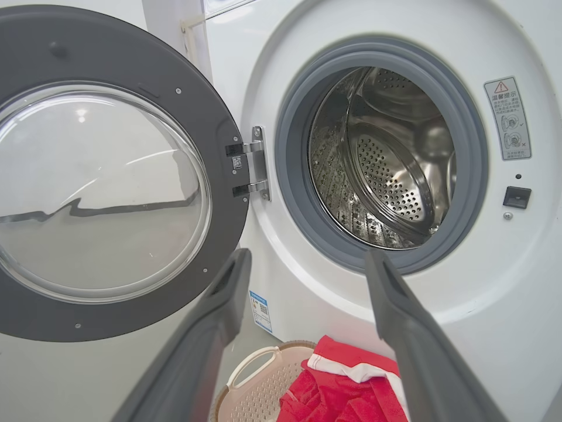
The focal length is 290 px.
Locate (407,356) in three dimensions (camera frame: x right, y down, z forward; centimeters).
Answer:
(3.1, 3.6, 6.5)

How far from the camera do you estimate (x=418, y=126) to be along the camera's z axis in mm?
686

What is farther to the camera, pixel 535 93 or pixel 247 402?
pixel 247 402

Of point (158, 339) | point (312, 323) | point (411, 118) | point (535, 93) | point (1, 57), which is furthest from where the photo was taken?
point (158, 339)

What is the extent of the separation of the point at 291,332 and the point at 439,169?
53.2 centimetres

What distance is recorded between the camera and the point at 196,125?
47.8 cm

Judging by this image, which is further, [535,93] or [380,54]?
[380,54]

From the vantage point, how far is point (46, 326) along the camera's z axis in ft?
1.370

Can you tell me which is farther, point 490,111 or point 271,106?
point 271,106

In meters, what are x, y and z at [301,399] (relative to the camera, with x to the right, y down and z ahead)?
(0.034, 0.322, 0.461)

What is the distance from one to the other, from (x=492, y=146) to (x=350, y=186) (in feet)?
1.767

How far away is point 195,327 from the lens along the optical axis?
0.075 metres

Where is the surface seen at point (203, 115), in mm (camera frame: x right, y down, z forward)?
(-125, -152, 481)

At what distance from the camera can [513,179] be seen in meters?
0.292

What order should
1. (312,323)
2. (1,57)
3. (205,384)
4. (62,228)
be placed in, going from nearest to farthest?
(205,384)
(1,57)
(62,228)
(312,323)

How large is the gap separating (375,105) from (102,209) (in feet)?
2.137

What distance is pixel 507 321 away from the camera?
0.314 m

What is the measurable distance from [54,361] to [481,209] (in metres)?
1.038

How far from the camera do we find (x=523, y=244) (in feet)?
0.973

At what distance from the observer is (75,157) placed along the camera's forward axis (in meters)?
0.392

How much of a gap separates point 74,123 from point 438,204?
2.442 feet

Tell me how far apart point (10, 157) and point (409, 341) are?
0.474m

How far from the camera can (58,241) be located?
0.404 m
